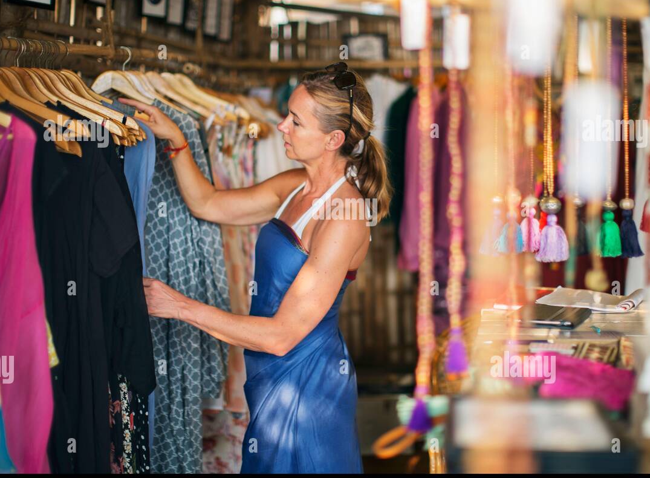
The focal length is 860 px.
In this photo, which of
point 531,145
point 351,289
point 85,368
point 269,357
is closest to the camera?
point 85,368

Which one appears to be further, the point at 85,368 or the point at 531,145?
the point at 531,145

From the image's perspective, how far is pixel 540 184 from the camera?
421 centimetres

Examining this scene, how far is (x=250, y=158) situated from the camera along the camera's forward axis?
3658 mm

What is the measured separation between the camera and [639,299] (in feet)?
9.63

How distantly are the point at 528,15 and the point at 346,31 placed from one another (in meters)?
2.18

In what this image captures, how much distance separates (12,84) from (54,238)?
419mm

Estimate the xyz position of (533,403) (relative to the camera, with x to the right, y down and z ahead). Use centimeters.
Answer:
(54, 43, 223)

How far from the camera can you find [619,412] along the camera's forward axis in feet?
7.00

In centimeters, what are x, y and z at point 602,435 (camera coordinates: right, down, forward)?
(68, 48, 208)

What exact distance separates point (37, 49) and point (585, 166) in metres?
2.35

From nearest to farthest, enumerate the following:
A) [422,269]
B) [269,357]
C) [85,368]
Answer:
[85,368] < [269,357] < [422,269]

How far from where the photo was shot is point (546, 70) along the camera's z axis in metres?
3.08

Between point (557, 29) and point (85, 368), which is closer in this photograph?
point (85, 368)

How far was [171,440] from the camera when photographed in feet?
9.03

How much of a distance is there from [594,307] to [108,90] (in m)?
1.72

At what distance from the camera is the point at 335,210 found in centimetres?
243

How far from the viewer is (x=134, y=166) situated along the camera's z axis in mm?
2507

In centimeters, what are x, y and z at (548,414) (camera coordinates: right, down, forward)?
(58, 45, 220)

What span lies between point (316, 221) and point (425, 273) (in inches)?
80.8

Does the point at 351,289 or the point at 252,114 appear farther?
the point at 351,289

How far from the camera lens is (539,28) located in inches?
118

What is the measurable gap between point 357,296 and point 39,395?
345 centimetres
